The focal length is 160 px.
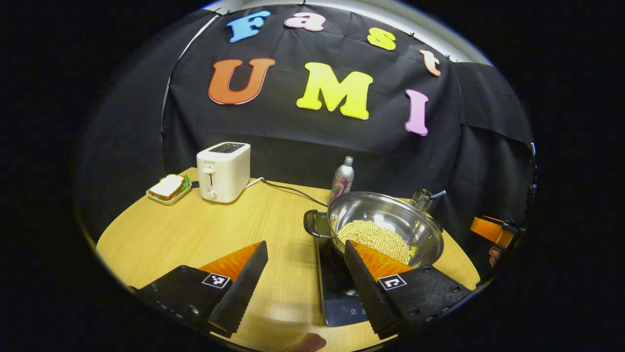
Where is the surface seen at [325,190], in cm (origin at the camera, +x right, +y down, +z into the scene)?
(5.7, 5.5, 62.5)

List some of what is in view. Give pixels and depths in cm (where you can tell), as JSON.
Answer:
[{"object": "steel pot", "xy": [381, 208], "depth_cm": 34.2}, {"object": "white toaster", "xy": [223, 171], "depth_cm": 36.6}, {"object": "bottle", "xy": [343, 178], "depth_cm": 46.8}, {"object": "sandwich plate", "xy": [167, 188]}, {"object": "black induction cooktop", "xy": [336, 294], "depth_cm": 18.1}]

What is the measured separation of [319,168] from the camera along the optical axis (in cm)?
76.1

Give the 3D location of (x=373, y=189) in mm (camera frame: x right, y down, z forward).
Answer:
(357, 75, 847)

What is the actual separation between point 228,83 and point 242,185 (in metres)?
0.565

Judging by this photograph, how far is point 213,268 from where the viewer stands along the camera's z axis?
74 millimetres

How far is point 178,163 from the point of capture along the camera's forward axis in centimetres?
60.7

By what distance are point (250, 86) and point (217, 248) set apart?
2.393ft

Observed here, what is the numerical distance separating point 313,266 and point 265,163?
1.883 ft

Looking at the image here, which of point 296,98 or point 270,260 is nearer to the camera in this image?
point 270,260

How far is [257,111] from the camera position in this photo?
0.623 metres

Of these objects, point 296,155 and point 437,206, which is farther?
point 437,206

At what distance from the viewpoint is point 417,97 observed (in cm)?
67.3

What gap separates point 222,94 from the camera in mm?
548

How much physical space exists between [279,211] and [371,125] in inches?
25.50

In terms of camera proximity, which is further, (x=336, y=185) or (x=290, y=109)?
(x=290, y=109)

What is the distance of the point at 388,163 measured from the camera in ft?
2.622

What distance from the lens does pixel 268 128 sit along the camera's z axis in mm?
662
